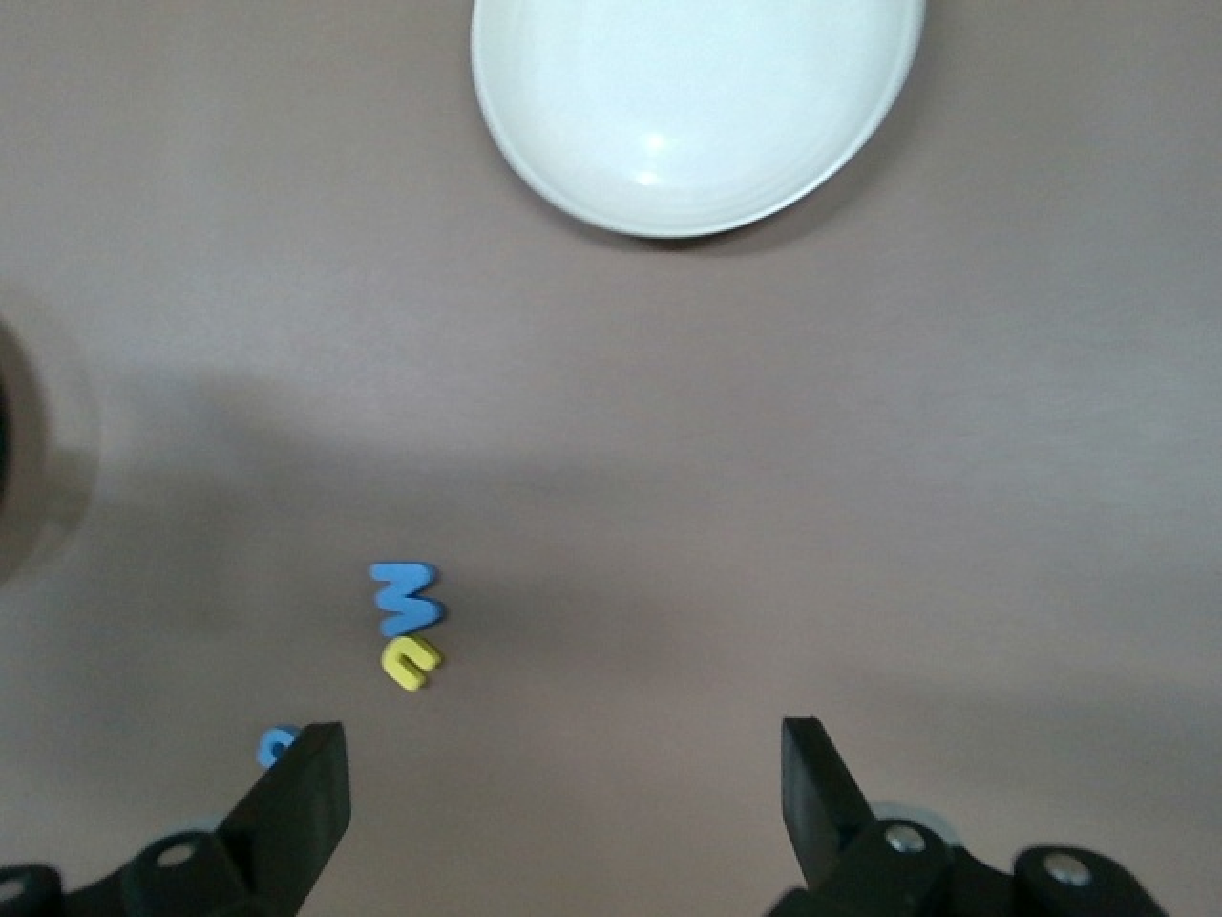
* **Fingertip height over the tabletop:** 19.5 cm.
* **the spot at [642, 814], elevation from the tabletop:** 0.0 cm.
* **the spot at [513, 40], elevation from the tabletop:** 1.9 cm.
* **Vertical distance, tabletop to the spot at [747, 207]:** 1.9 cm.
